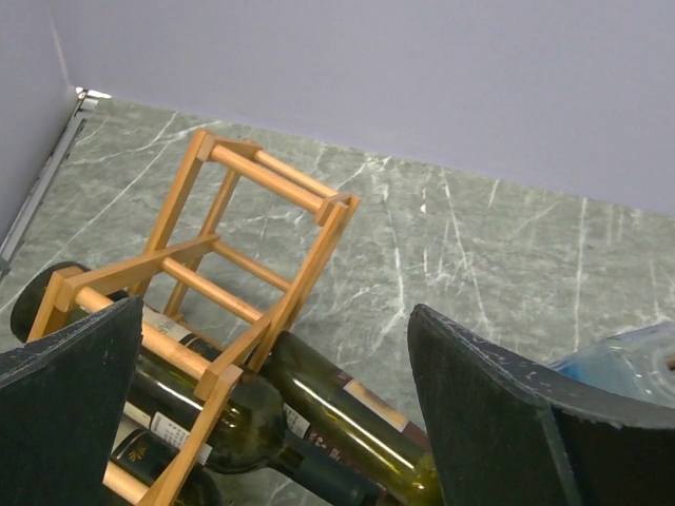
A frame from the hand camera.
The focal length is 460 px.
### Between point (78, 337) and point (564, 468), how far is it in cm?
9.9

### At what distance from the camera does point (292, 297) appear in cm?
35.4

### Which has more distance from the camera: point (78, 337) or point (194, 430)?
point (194, 430)

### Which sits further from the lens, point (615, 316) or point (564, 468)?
point (615, 316)

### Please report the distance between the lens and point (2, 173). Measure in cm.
51.7

